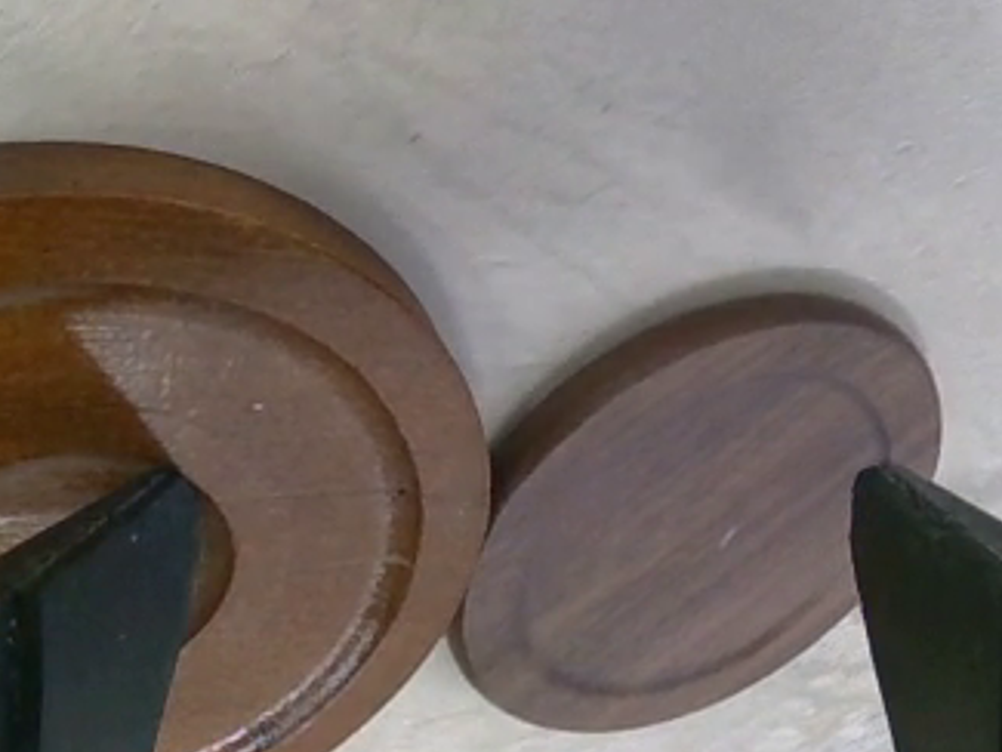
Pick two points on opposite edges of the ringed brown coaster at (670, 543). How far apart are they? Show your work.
Actual size ≈ 8.7 cm
Opposite edges: (462, 665), (921, 359)
Size in the image = √((921 - 462)² + (665 - 359)²) = 552 px
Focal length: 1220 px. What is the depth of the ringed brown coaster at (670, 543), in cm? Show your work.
Distance = focal length × actual size / size in the image = 1220 × 8.7 / 552 = 19.2 cm
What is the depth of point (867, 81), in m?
0.16
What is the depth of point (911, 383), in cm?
19.4
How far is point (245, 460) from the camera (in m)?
0.15
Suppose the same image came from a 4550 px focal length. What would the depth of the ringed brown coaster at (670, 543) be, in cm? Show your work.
Distance = focal length × actual size / size in the image = 4550 × 8.7 / 552 = 71.7 cm
